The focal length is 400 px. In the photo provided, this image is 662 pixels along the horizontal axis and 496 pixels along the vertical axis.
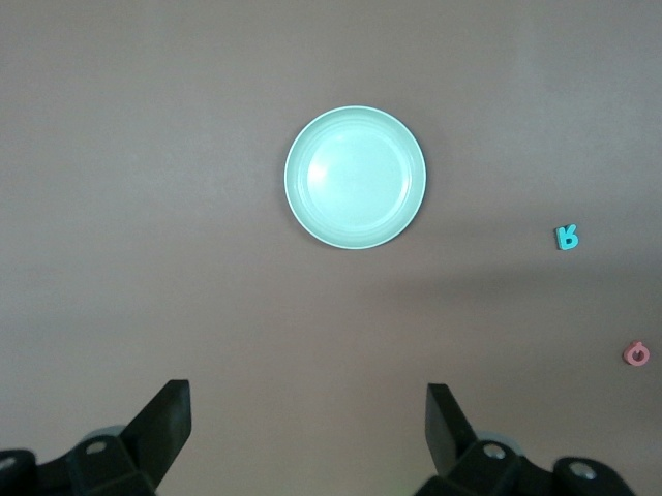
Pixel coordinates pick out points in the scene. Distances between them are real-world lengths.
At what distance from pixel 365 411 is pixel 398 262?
0.248m

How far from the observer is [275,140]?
1.914 ft

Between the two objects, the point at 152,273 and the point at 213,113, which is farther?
the point at 152,273

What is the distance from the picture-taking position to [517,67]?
561 mm

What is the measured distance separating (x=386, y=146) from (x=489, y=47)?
19.8 cm

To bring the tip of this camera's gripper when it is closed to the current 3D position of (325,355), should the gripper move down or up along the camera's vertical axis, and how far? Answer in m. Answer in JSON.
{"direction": "down", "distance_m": 0.101}

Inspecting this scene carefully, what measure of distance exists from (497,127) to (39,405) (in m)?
0.844

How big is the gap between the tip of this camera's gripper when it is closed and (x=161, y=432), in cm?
5.9

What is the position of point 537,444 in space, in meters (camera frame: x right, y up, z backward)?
(0.329, -0.312, -0.644)

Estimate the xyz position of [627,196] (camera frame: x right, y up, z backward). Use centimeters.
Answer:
(43.1, 8.2, -58.5)

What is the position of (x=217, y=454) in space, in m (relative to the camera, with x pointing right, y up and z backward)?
(-0.194, -0.336, -0.662)

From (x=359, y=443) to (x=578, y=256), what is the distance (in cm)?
45.1

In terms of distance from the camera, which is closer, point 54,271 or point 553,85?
point 553,85

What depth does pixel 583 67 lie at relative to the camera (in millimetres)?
559

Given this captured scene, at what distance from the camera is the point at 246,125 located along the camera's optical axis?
1.908ft

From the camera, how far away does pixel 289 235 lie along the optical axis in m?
0.604

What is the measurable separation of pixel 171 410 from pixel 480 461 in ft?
0.316

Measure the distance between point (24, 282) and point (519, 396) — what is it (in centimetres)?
80.4

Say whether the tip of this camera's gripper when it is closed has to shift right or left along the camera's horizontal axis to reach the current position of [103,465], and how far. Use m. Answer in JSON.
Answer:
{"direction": "left", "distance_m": 0.046}

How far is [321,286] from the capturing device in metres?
0.615

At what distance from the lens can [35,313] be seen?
24.89 inches

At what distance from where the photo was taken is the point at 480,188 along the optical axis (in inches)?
23.10

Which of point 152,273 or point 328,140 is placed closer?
point 328,140

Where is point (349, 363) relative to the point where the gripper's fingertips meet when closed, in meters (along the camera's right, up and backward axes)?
(0.034, -0.113, -0.468)

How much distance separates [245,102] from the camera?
0.577m
